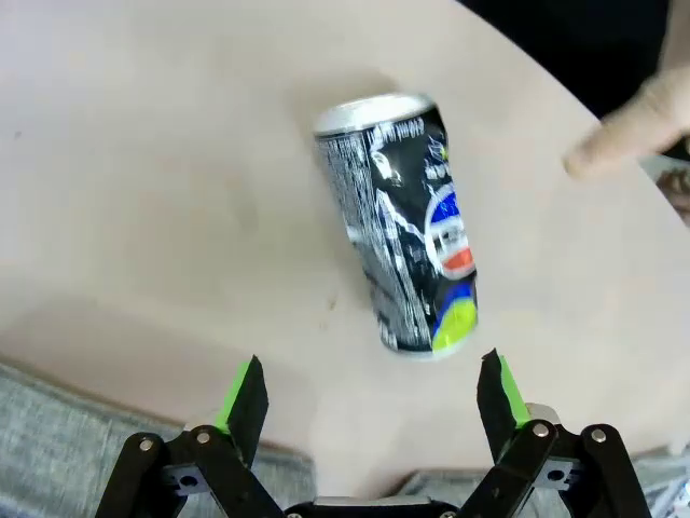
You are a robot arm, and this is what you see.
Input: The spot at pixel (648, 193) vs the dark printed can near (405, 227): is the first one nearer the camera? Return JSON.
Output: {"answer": false}
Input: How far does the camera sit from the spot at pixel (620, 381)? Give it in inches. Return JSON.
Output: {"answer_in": 12.4}
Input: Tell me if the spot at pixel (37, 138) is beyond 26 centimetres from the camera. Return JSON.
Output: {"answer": false}
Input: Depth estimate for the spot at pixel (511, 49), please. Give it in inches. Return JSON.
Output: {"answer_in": 6.9}
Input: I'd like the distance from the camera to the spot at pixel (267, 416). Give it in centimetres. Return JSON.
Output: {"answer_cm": 22.6}
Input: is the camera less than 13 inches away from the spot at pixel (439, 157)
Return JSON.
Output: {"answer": true}
